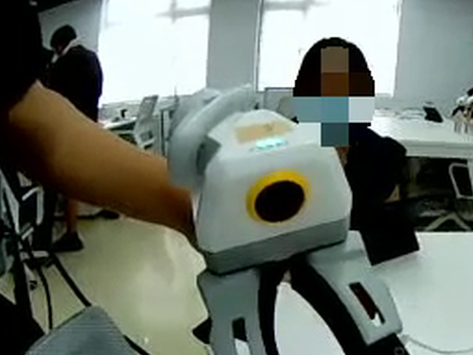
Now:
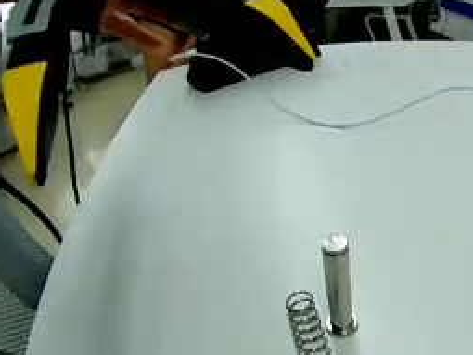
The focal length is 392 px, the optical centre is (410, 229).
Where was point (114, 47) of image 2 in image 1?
hidden
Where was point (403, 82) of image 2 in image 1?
out of view
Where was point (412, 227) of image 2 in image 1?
out of view
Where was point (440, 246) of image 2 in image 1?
out of view
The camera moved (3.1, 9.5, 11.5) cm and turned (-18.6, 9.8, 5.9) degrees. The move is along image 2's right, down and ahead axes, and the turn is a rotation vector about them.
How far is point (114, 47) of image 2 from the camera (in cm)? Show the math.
Match in image 1: hidden, so can't triangulate
Estimated depth: about 307.4 cm
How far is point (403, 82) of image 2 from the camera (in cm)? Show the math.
Match in image 1: out of view, so can't triangulate
Estimated depth: about 51.0 cm
